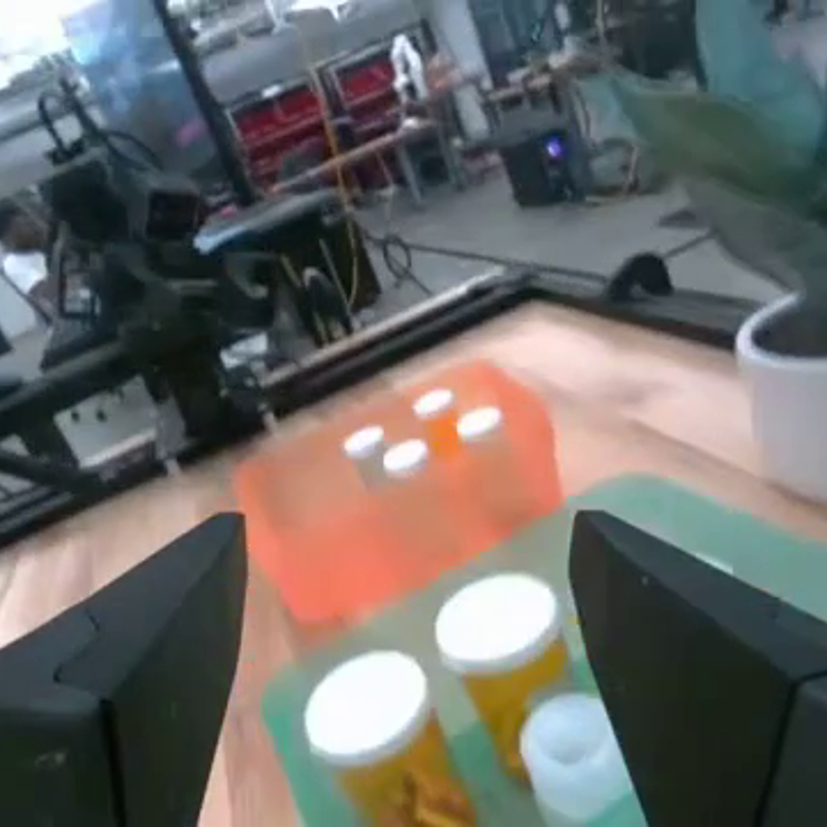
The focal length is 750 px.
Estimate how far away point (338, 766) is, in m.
0.241
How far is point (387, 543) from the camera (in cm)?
41.1
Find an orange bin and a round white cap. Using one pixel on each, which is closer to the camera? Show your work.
Orange bin: pixel (352, 540), depth: about 40.7 cm
Round white cap: pixel (499, 616), depth: about 26.5 cm
Comparison: 26.5 < 40.7
Closer to the camera: round white cap
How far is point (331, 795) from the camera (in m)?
0.257
